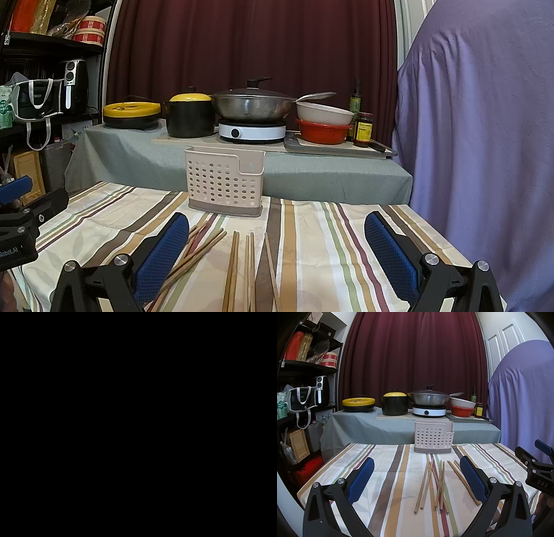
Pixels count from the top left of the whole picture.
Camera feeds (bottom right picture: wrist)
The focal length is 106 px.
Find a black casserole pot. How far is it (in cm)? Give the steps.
Pixel: (394, 405)
Endpoints: (381, 402), (408, 402)
Span in the image = 408 - 381 = 27 px
Physical span ≈ 19.9 cm
Distance from the camera = focal length * physical span / span in the image = 106 * 19.9 / 27 = 78.1 cm
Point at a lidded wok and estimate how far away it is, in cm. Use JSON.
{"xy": [429, 398], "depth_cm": 65.8}
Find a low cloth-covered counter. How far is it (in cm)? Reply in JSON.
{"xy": [381, 424], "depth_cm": 65.1}
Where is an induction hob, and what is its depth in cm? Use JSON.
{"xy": [429, 412], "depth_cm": 68.3}
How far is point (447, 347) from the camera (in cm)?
91.5
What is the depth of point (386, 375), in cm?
104.7
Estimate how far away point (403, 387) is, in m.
1.100
